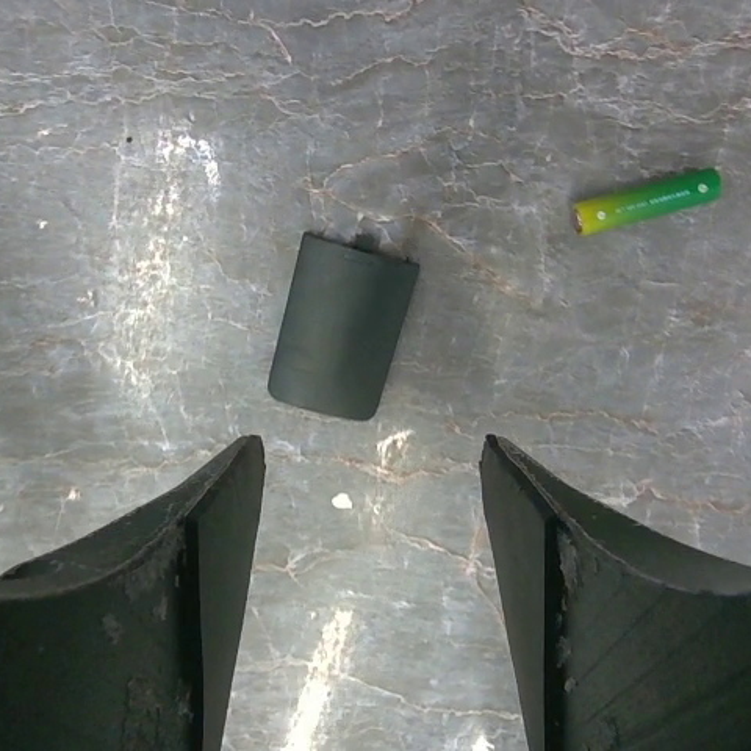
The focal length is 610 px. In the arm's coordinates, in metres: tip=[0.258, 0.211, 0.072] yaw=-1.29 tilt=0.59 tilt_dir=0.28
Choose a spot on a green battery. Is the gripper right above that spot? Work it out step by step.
Green battery: at (692, 188)
Spot straight below the gripper: (370, 381)
Error right in the image ~ 0.097 m
Error up in the image ~ 0.062 m
Image right, in the arm's axes = (cos(yaw), sin(yaw)) = (cos(-1.29), sin(-1.29)) = (0.277, -0.961)
Image up, in the arm's axes = (-sin(yaw), cos(yaw)) = (0.961, 0.277)
Move = error right * image right + error up * image up = 0.097 * (0.277, -0.961) + 0.062 * (0.961, 0.277) = (0.086, -0.076) m
Target = tip + move = (0.258, 0.211) + (0.086, -0.076) = (0.344, 0.135) m
Distance to move = sqrt(0.086**2 + (-0.076)**2) = 0.115 m
Lined up (within 0.02 m)? 0.115 >= 0.02, so no
